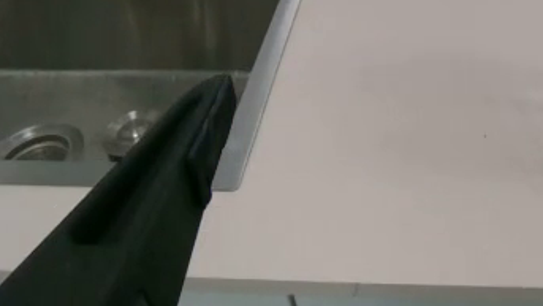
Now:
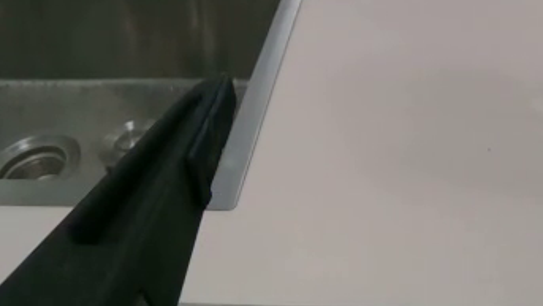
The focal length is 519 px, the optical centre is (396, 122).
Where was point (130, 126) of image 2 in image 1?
[133, 115]
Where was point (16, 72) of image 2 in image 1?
[19, 62]
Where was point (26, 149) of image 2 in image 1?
[29, 138]
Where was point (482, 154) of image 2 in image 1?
[477, 140]
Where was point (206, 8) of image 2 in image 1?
[208, 1]
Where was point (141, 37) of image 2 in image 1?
[144, 29]
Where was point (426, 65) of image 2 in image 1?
[424, 56]
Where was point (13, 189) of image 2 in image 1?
[21, 171]
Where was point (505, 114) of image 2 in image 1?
[501, 103]
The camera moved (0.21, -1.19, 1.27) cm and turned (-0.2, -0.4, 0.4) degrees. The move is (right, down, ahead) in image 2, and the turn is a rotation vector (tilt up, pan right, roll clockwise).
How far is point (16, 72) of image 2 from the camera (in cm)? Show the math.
In image 1: (19, 62)
Lens distortion: small
Corrected for the turn = (19, 62) rotated by (0.2, 0.4, -0.4) degrees = (24, 63)
Parallax in y = 63 − 72 = -9 px, too small to triangulate
Depth ≈ 68.7 cm
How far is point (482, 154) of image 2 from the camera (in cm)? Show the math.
In image 1: (477, 140)
Lens distortion: small
Corrected for the turn = (477, 140) rotated by (0.2, 0.4, -0.4) degrees = (481, 138)
Parallax in y = 138 − 154 = -16 px
Pixels from centre = 138 − 122 = 16 px
Depth = (focal length × move down − pixels from centre × move ahead) ÷ parallax = (519 × (-1.19) − 16 × 1.27) ÷ (-16) = (-617.61 − 20.32) ÷ (-16) = -637.93 ÷ (-16) = 39.9 cm
